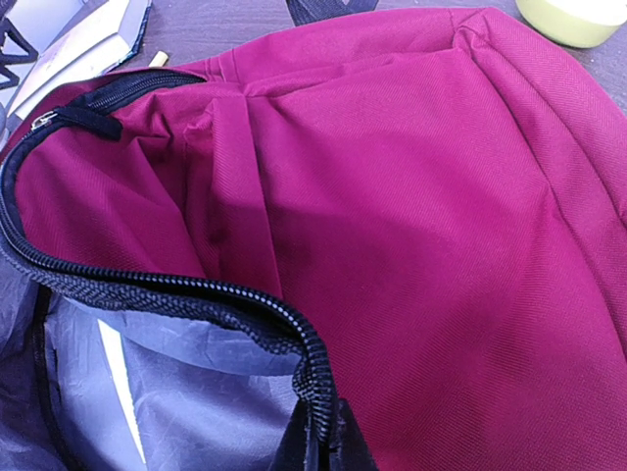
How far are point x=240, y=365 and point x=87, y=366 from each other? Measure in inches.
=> ~6.2 in
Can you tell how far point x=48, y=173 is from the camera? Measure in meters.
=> Approximately 0.118 m.
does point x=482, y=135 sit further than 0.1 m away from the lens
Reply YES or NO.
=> YES
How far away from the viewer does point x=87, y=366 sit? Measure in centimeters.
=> I'd estimate 17.0 cm.
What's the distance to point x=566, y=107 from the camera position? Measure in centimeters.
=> I'd say 13.2 cm.
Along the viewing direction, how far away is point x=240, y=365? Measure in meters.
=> 0.091 m or so.
